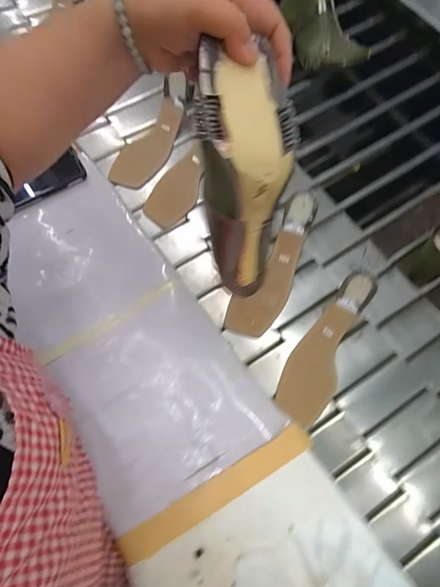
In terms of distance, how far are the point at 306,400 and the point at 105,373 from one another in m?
0.27

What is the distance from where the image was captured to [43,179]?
1.917ft

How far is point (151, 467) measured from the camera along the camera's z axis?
0.41m

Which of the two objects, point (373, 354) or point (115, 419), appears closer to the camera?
point (115, 419)

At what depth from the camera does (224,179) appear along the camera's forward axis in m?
0.35

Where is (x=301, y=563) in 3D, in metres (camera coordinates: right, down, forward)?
(0.089, 0.298, 0.359)

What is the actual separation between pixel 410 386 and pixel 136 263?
448 mm

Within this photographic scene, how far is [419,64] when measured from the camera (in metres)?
0.83

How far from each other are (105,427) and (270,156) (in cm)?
34.5

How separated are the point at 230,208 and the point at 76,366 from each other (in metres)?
0.28

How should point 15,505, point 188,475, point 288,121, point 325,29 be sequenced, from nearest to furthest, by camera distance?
1. point 15,505
2. point 288,121
3. point 188,475
4. point 325,29

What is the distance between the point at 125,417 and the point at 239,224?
0.867ft

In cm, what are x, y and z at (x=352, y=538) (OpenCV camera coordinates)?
(14.4, 27.3, 36.6)

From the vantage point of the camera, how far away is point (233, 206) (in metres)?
0.37

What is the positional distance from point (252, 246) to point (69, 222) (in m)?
0.32

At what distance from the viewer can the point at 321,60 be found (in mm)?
765

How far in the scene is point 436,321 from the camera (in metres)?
0.57

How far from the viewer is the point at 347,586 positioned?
337mm

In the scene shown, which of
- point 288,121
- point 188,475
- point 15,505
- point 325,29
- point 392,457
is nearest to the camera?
point 15,505

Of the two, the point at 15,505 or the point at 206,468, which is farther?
the point at 206,468

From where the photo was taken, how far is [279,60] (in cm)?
34.1

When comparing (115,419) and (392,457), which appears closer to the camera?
(115,419)

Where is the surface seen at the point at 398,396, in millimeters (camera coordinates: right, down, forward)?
(257, 159, 521)
